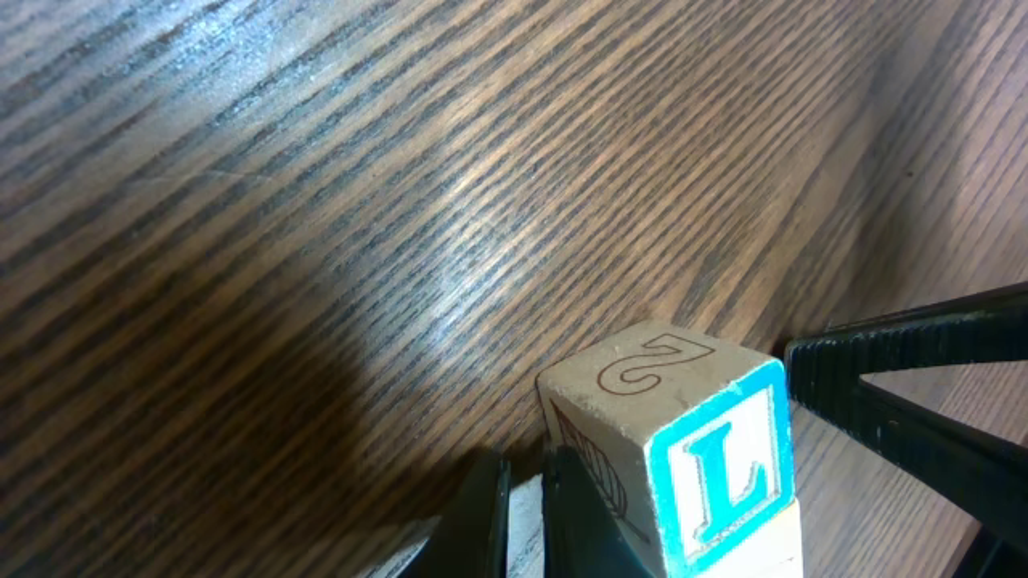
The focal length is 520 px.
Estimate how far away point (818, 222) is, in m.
0.130
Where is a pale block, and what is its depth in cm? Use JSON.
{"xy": [665, 402], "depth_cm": 8.0}
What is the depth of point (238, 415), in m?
0.075
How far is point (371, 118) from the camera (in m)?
0.076
